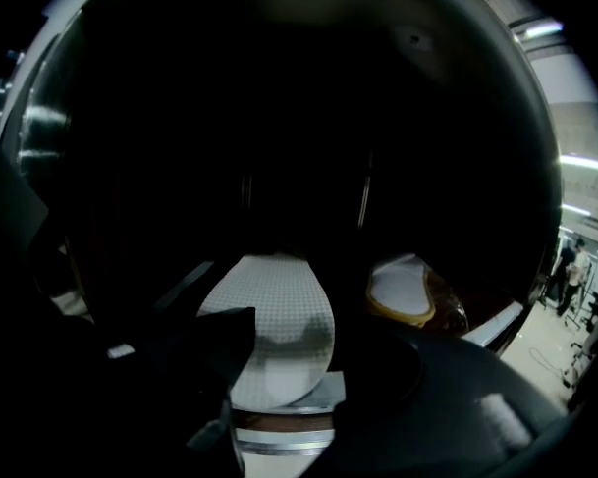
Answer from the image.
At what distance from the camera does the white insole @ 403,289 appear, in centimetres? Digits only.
15.6
